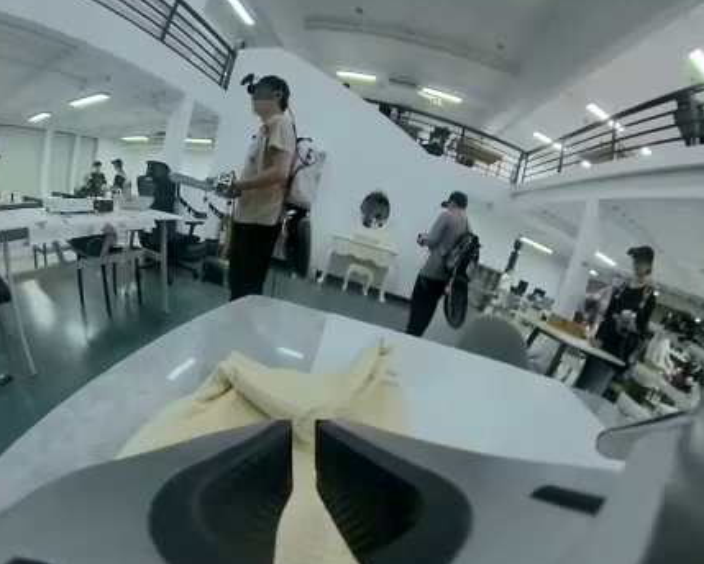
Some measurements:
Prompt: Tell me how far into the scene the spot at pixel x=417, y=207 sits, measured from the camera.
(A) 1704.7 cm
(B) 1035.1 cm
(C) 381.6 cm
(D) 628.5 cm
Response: C

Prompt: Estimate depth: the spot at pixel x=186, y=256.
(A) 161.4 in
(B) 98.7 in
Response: B

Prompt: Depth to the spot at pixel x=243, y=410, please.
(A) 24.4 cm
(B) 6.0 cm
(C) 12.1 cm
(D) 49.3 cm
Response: A

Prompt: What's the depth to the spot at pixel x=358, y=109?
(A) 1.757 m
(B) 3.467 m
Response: B

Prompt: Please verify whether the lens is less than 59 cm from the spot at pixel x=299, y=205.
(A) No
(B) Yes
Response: A

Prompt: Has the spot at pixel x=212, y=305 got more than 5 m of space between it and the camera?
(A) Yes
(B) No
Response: B

